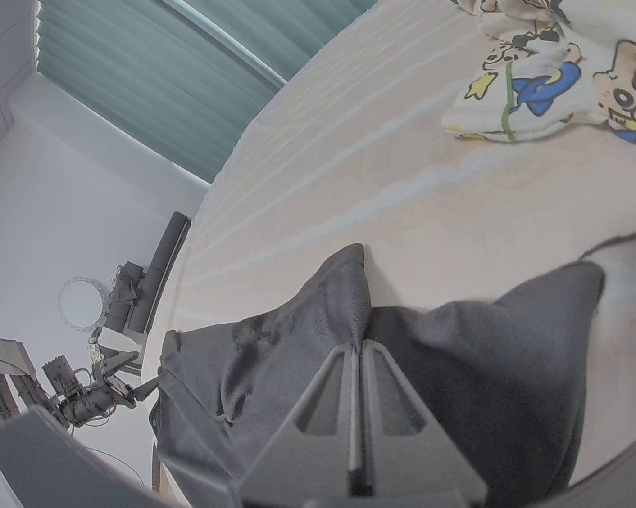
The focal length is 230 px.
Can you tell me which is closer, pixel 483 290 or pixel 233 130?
pixel 483 290

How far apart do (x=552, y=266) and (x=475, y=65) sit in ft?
0.525

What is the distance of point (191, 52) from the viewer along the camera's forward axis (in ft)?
3.705

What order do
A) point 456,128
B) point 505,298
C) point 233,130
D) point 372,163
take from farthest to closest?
point 233,130, point 372,163, point 456,128, point 505,298

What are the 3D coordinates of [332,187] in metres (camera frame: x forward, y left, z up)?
(0.199, -0.012, 0.058)

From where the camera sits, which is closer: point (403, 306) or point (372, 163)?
point (403, 306)

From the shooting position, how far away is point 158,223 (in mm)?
2186

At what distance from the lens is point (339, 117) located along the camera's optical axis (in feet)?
0.848

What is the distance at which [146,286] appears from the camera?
74.17 inches

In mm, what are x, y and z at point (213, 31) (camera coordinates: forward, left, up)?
(1001, 703, 1315)

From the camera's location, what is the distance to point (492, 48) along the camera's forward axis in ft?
0.344

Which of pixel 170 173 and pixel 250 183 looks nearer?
pixel 250 183

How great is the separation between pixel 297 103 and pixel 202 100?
4.906 feet

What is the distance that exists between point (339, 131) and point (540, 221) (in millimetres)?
224

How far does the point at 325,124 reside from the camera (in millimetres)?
285

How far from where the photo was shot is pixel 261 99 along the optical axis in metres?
1.435

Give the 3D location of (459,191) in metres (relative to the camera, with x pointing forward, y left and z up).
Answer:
(0.100, -0.070, 0.030)

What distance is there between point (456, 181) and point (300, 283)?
12.8cm

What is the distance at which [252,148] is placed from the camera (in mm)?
696

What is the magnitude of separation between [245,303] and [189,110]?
203.7cm

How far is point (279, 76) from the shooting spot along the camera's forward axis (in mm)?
1253

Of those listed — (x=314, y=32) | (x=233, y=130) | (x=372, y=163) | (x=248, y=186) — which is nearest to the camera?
(x=372, y=163)

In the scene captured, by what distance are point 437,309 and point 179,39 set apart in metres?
1.956
